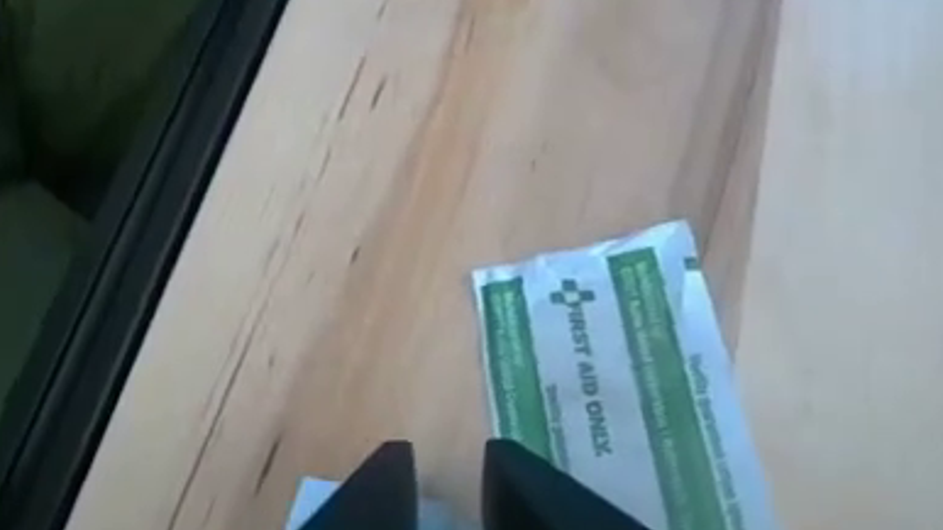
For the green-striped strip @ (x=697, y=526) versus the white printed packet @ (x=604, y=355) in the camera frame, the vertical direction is down.
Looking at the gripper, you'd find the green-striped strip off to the right in this shot.
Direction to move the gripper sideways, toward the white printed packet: right.
